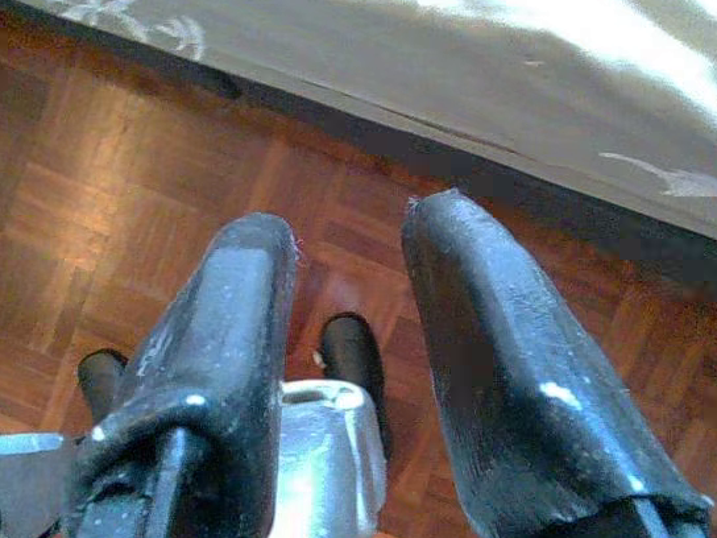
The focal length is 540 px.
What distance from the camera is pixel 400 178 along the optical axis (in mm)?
658

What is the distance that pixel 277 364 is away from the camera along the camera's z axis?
6.6cm

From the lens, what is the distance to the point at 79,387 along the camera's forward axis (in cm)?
68.4

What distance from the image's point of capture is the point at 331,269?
67.1 cm

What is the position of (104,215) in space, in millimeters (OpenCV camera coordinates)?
(-323, -68, 663)

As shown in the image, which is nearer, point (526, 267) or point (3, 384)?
point (526, 267)

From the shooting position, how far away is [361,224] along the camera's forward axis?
665 mm

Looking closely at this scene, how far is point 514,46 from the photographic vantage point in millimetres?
270

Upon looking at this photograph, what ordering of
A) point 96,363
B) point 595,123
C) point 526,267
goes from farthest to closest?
point 96,363, point 595,123, point 526,267

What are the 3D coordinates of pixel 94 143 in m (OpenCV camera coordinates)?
(-0.332, -0.158, 0.654)

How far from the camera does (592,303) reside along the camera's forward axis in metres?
0.678

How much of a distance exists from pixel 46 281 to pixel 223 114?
31.5 centimetres

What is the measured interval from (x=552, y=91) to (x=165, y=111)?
505 mm

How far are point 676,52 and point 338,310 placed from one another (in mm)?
487

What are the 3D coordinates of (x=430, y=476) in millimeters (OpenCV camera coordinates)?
(93, 271, 694)

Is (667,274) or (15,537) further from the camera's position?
(667,274)

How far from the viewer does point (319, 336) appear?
681 millimetres

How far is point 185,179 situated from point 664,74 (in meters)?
0.542

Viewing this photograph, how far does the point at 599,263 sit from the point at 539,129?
0.393 metres

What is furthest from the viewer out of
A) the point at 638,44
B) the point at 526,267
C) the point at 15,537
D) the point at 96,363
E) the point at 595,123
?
the point at 96,363

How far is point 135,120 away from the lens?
2.136 feet

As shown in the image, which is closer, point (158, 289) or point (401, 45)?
point (401, 45)

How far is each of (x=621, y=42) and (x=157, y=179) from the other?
0.555 m
